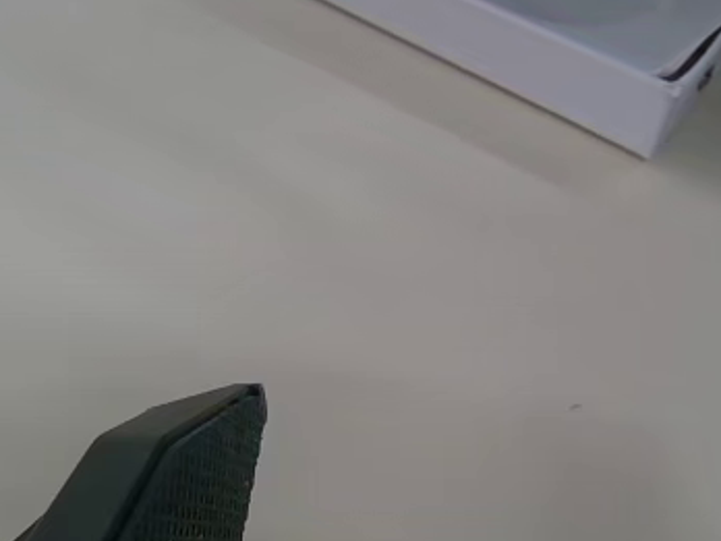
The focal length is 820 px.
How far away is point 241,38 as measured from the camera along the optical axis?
25.1 centimetres

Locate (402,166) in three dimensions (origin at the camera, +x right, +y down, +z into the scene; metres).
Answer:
(0.012, -0.027, 0.217)

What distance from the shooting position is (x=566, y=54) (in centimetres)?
20.6

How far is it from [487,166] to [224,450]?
143 mm

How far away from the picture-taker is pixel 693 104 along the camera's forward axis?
0.23 metres

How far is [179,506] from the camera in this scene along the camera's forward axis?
0.08 metres

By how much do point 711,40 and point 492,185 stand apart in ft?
0.27

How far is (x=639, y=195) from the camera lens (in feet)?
0.68

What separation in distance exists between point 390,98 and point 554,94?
46 millimetres

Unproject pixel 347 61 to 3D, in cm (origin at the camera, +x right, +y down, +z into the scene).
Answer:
(-0.3, -6.0, 24.3)

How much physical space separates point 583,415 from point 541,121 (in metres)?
0.10

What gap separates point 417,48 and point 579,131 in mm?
53

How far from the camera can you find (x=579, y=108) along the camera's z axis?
0.710 feet

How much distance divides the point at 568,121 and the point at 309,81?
0.07m

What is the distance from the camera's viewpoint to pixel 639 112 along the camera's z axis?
206 millimetres

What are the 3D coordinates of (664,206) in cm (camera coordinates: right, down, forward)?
(7.9, -1.7, 20.6)

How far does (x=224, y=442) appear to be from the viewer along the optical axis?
0.09 meters

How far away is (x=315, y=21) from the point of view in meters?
0.25
